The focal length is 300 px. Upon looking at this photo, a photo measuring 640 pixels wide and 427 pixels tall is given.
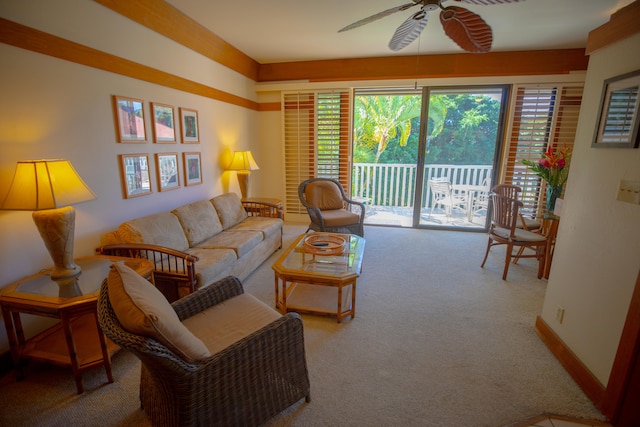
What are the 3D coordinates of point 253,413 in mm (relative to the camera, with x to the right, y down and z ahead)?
(-315, 949, 1427)

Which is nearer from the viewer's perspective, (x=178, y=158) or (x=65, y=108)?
(x=65, y=108)

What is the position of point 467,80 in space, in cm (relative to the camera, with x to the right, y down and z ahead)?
(215, -194, 439)

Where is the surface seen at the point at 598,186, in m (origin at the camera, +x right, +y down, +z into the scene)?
(1.69, -0.16, 1.82)

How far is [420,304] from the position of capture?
277cm

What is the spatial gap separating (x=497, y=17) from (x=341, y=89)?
2252mm

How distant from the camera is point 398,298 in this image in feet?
9.41

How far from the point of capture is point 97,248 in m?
2.35

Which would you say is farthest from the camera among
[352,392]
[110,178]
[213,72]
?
[213,72]

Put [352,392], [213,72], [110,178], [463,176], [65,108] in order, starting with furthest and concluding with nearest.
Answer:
[463,176] → [213,72] → [110,178] → [65,108] → [352,392]

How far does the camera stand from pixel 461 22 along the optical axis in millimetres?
2213

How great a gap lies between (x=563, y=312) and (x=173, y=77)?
158 inches

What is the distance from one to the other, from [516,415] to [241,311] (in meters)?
1.63

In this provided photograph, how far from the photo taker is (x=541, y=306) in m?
2.77

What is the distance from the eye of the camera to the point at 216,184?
164 inches

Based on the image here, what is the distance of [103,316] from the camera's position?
1.24 metres

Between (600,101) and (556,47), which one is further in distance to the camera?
(556,47)

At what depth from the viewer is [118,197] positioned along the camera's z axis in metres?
2.59

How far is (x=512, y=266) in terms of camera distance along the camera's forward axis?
3.68 m

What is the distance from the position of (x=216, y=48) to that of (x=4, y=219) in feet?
9.82

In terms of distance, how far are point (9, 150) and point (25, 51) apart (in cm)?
63

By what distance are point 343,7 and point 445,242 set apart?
332 cm
